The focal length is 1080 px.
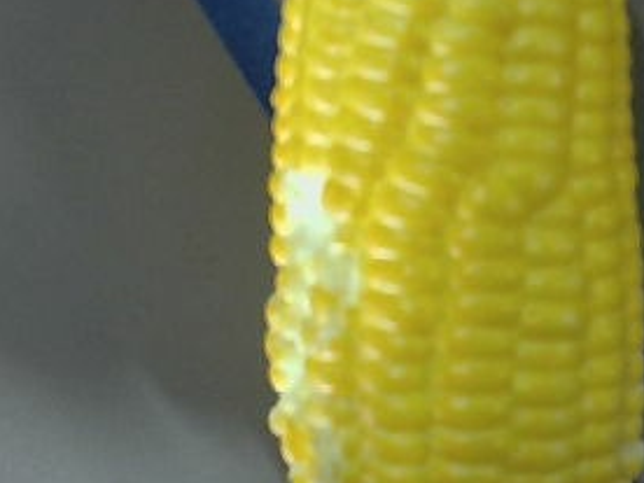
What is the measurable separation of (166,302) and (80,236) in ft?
0.06

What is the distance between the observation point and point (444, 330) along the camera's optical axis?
12.2 cm

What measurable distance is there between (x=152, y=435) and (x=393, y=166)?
80 millimetres

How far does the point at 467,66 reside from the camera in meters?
0.12

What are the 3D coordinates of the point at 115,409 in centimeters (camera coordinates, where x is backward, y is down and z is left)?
(-17.9, 2.7, 3.3)

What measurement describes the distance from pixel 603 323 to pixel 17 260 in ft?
0.30

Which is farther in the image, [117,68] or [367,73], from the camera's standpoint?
[117,68]

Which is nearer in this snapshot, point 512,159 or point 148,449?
point 512,159

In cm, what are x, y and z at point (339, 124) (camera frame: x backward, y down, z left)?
(-12.2, -1.3, -0.2)

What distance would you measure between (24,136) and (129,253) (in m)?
0.02

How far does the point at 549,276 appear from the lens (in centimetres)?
12.1

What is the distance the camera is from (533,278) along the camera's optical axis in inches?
4.75

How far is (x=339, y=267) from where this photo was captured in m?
0.12

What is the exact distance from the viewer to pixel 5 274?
0.17 meters

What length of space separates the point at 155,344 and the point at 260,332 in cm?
1.7

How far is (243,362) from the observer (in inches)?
6.94

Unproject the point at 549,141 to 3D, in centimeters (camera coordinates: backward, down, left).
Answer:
(-11.9, -1.1, -2.5)

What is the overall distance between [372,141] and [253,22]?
48mm

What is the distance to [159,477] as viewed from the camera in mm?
182

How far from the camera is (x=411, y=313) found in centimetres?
12.2
